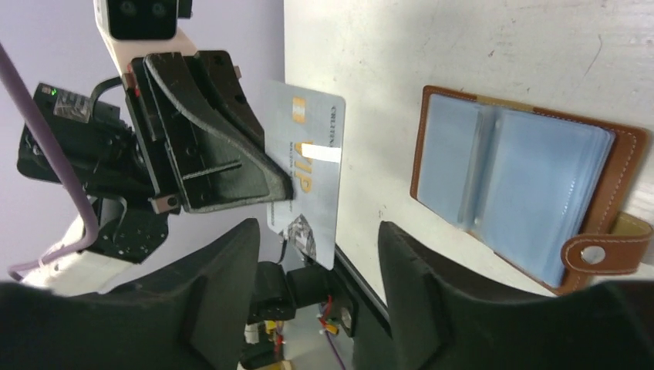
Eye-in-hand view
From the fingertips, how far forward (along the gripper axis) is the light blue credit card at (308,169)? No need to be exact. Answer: Roughly 1 inch.
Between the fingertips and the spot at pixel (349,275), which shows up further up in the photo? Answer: In the photo, the fingertips appear further up.
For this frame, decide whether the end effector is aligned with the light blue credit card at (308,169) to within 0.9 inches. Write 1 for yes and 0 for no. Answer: 1
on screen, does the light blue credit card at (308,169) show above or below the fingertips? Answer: The light blue credit card at (308,169) appears above the fingertips in the picture.
